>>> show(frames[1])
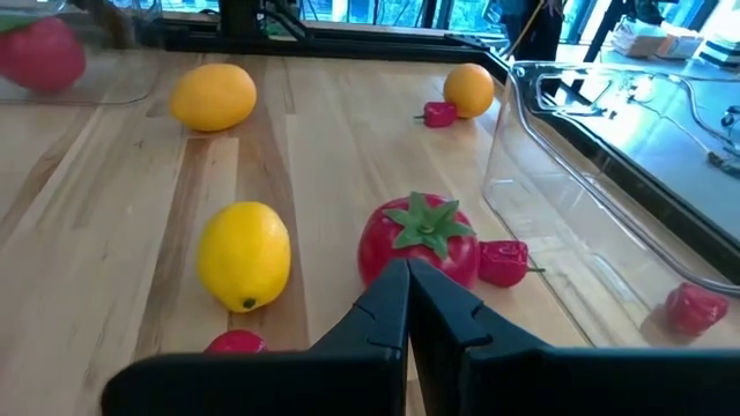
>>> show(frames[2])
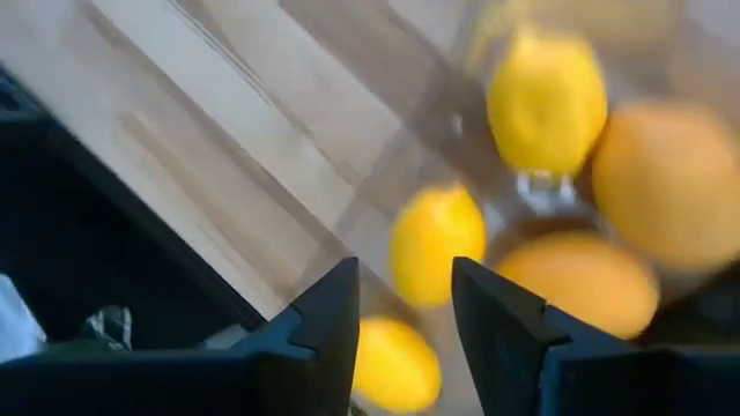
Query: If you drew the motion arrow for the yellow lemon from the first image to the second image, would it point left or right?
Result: Right
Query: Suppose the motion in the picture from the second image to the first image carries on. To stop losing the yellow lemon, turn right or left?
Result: Left
